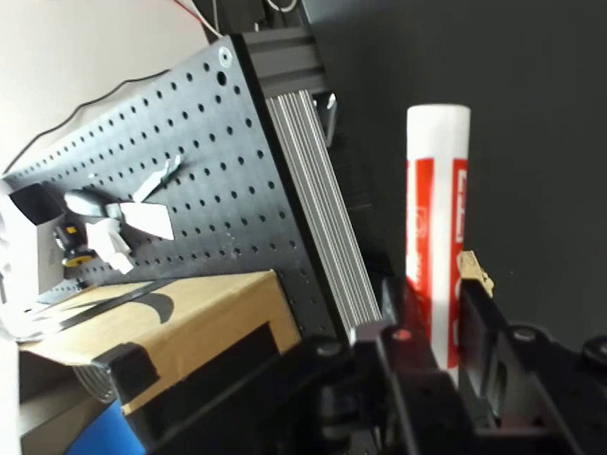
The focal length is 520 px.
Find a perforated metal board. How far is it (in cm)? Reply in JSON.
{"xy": [196, 117], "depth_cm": 41.9}
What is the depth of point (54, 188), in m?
0.633
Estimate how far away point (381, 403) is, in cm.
12.3
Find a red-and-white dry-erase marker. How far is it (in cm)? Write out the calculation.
Pixel: (437, 121)
Edge pixels: (406, 240), (462, 243)
Size in the image = sqrt((462 - 406)^2 + (243 - 240)^2) = 56 px
True size ≈ 1.6 cm
Distance from the camera = focal length * true size / size in the image = 520 * 1.6 / 56 = 14.9 cm
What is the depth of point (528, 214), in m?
0.379
